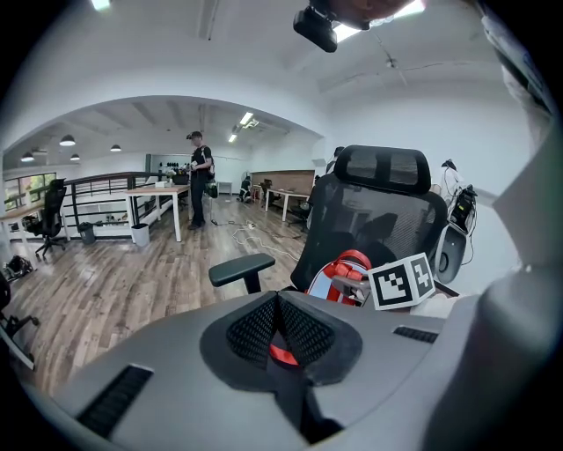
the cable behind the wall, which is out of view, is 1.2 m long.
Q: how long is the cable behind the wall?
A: 1.2 m
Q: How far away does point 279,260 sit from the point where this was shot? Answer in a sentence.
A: Point 279,260 sits about 1.67 metres away.
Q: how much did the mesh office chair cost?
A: can't tell from the photo
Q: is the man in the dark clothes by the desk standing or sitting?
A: standing
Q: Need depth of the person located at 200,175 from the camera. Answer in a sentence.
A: The depth is 2.05 metres.
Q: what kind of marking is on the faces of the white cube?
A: it has black square-patterned markers, like blocky codes, on its white faces.
